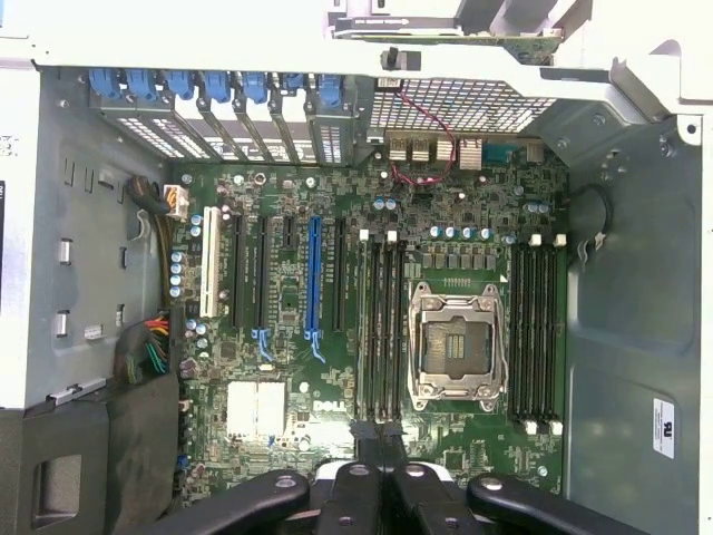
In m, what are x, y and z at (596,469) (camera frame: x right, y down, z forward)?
(0.175, 0.143, 0.314)

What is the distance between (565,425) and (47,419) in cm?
35.7

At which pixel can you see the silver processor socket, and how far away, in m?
(457,342), 0.356 m

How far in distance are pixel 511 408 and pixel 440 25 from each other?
29.5 centimetres

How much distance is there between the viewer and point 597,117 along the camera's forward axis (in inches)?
9.77

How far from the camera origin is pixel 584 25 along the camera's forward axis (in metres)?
0.27

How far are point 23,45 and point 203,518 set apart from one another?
23.7 centimetres

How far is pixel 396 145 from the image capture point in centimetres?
34.4

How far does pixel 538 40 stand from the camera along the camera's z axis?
0.30 meters

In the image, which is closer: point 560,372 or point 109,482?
point 109,482

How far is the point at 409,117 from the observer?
30.4cm

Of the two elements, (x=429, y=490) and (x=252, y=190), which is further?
(x=252, y=190)

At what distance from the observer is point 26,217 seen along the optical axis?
0.686 ft

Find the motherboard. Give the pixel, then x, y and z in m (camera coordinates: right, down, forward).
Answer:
[446, 213], at (0.075, -0.049, 0.361)

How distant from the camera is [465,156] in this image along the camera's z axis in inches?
13.11

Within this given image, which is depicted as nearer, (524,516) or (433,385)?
(524,516)

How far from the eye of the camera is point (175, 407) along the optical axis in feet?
1.05

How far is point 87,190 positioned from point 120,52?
8.6 centimetres

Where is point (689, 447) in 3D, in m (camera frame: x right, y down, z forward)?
(0.176, 0.092, 0.229)
